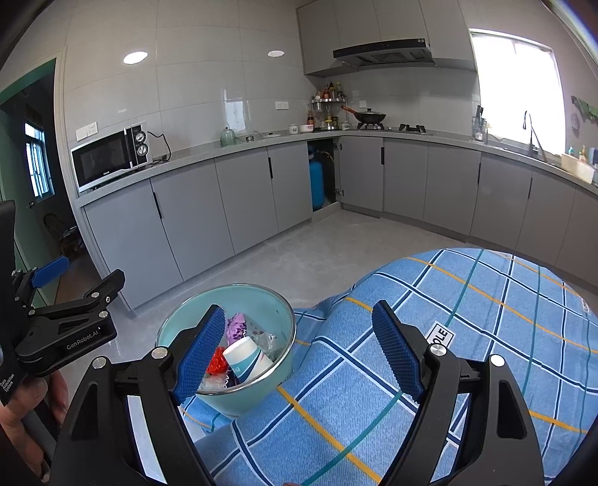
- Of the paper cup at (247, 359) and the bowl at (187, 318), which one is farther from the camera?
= bowl
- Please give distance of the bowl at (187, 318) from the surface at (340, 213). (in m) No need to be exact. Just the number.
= 1.98
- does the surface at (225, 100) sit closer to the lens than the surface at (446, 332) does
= No.
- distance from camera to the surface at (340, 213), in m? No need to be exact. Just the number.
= 2.19
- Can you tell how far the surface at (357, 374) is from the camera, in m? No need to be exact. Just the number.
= 0.21
